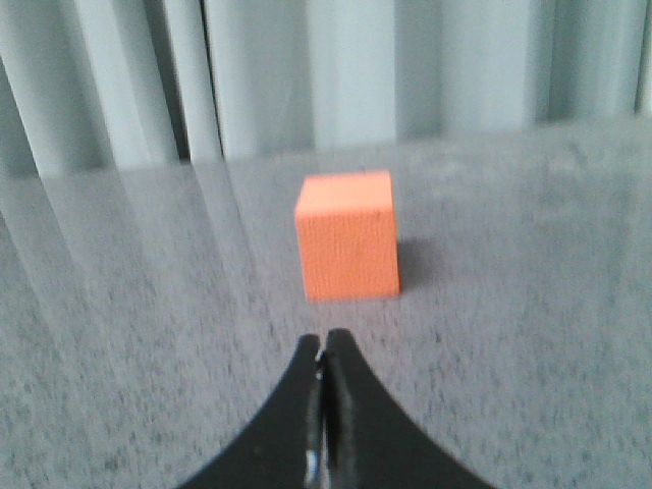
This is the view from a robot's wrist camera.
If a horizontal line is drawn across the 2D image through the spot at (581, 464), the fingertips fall above it.
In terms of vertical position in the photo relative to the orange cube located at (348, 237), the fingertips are further down.
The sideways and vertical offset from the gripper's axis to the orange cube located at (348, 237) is 11 mm to the right and 38 mm down.
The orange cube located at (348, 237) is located 187 mm from the end effector's fingertips.
